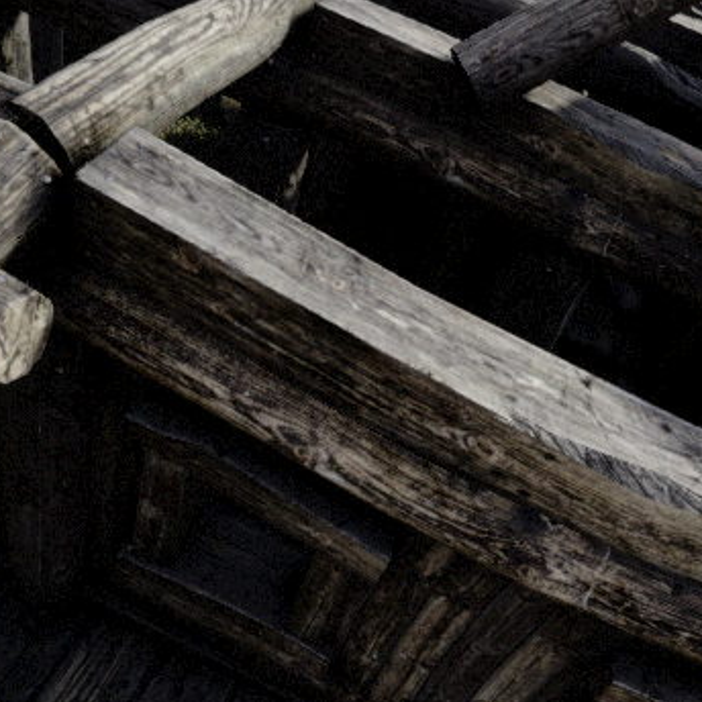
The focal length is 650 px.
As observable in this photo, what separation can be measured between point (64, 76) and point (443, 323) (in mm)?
1730

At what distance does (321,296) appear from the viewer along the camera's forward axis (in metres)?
2.30

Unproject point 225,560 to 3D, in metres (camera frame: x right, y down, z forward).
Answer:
(-0.72, 1.20, 3.85)

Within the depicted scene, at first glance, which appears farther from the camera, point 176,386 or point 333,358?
point 176,386

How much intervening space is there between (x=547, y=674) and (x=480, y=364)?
5.83 feet

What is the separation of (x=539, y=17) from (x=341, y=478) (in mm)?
2831

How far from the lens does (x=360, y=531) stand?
295 cm

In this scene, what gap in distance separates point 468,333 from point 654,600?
123cm

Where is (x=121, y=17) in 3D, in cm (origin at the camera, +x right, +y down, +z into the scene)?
(-155, -227, 436)

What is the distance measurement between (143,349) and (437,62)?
264 centimetres

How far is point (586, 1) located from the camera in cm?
355

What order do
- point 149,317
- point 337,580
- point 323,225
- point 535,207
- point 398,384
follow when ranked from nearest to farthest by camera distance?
1. point 398,384
2. point 149,317
3. point 337,580
4. point 535,207
5. point 323,225

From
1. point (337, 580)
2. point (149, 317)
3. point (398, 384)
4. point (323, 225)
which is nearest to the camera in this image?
point (398, 384)

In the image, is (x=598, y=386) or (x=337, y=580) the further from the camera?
(x=337, y=580)

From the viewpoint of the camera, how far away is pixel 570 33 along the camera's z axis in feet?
11.8

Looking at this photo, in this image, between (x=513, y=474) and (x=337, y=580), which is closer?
(x=513, y=474)

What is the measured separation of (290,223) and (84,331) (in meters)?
0.94

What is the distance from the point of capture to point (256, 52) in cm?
361

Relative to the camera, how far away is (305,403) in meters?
2.53

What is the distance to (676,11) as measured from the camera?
3634 mm

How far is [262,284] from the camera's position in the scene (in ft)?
7.40

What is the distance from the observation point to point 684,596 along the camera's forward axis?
2.46 m

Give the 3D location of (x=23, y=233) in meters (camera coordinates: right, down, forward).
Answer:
(-1.13, -0.41, 2.26)
